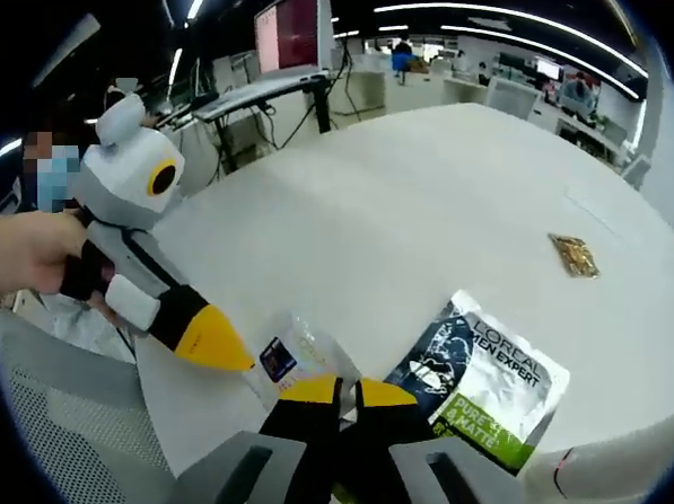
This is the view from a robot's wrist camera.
depth reading for the spot at pixel x=373, y=373 ... 13.3 cm
Distance (the spot at pixel x=526, y=246, the spot at pixel x=373, y=373) ... 19.6 cm
greater camera distance (the spot at pixel x=504, y=280, the spot at pixel x=226, y=265) ... the spot at pixel x=226, y=265
farther target (the spot at pixel x=526, y=246, the spot at pixel x=379, y=185) ... the spot at pixel x=379, y=185
